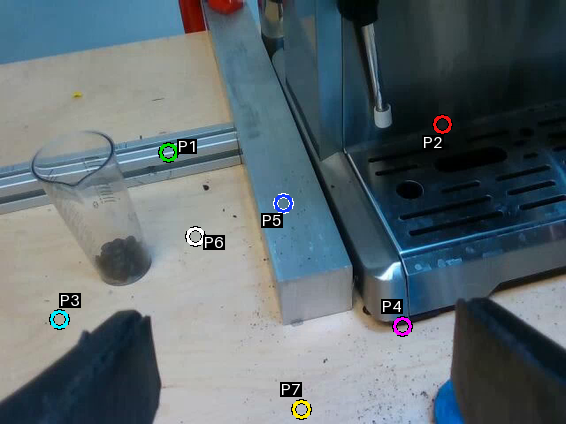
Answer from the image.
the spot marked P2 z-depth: 17 inches.
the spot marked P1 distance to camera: 19 inches.
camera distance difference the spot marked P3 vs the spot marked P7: 2 inches.
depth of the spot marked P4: 15 inches.
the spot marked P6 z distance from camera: 18 inches.
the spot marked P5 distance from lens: 15 inches.
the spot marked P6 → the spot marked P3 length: 5 inches.
